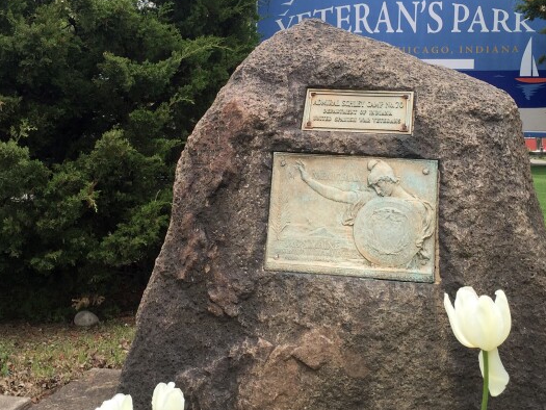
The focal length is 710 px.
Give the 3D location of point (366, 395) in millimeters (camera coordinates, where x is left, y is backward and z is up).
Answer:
(-395, -3099, -810)

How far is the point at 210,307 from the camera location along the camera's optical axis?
3.25 metres

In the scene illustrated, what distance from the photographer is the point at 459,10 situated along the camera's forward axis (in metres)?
6.85

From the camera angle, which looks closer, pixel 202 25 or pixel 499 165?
pixel 499 165

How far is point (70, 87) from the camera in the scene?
5489 millimetres

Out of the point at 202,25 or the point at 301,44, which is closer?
the point at 301,44

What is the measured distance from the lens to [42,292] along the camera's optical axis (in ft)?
18.9

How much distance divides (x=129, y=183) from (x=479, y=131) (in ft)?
9.76

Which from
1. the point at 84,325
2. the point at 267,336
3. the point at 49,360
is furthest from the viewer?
the point at 84,325

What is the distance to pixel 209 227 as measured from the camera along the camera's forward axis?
331 centimetres

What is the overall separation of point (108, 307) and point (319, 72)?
127 inches

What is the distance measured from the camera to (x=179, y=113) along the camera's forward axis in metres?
5.90

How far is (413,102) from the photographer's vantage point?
10.9 feet

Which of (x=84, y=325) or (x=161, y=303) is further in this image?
(x=84, y=325)

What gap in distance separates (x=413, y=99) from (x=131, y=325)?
326cm

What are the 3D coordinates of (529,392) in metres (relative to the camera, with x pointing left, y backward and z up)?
(-1.06, -3.07, -0.78)

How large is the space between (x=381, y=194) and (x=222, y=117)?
32.3 inches

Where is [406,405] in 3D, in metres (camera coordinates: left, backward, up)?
(-0.56, -3.10, -0.84)

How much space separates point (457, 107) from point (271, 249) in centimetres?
105

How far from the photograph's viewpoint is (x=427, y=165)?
3.24m

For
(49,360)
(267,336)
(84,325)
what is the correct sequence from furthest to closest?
(84,325)
(49,360)
(267,336)

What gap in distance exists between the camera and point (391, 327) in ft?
10.1

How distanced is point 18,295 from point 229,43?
279 cm
